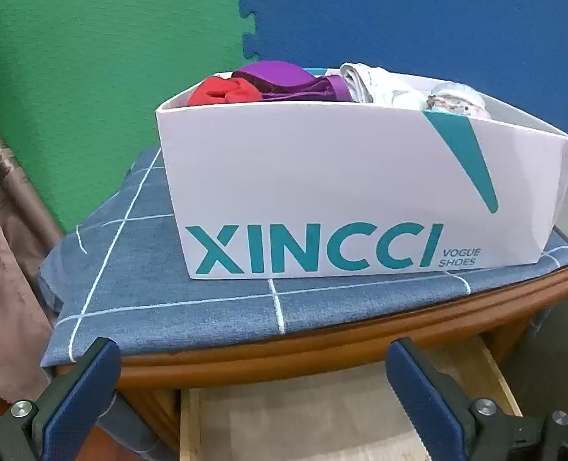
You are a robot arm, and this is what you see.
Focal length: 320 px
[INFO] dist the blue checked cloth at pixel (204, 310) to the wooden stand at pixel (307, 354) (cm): 6.3
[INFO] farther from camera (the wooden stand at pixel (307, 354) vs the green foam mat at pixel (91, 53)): green foam mat
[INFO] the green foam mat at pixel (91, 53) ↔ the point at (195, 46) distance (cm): 19.2
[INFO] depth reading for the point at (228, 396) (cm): 34.3
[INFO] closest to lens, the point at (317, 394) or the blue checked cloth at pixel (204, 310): blue checked cloth at pixel (204, 310)
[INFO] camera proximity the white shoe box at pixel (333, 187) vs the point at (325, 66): white shoe box at pixel (333, 187)
